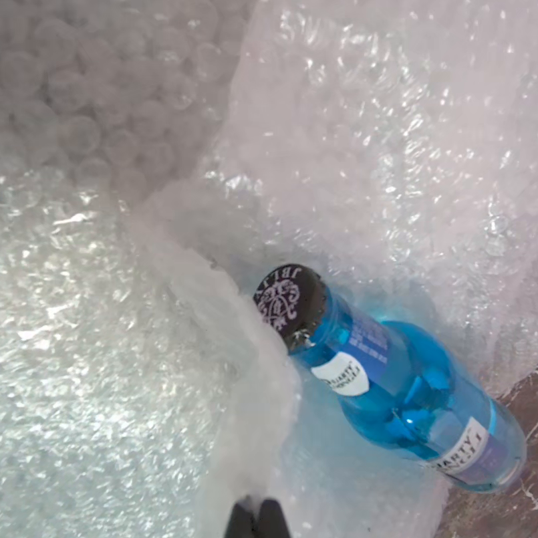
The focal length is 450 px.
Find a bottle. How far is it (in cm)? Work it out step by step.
Pixel: (414, 404)
Endpoints: (348, 421), (433, 336)
Apparent size = √((433 − 348)² + (421 − 336)²) = 120 px
Real size ≈ 4.9 cm
Depth = focal length × real size ÷ apparent size = 450 × 4.9 ÷ 120 = 18.4 cm
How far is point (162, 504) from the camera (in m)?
0.214
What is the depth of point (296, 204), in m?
0.169
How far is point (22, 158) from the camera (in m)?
0.121
